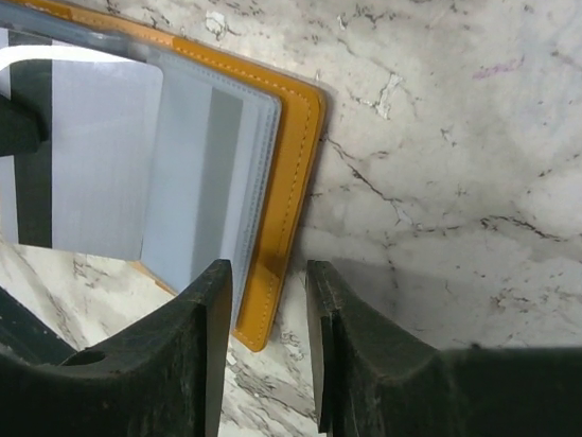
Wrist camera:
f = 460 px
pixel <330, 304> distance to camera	4.0 in
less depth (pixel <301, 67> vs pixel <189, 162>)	Pixel <301, 67>
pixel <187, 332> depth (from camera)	3.4 in
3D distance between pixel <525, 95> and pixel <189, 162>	4.1 in
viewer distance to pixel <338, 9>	4.7 in
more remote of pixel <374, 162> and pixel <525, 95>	Pixel <374, 162>
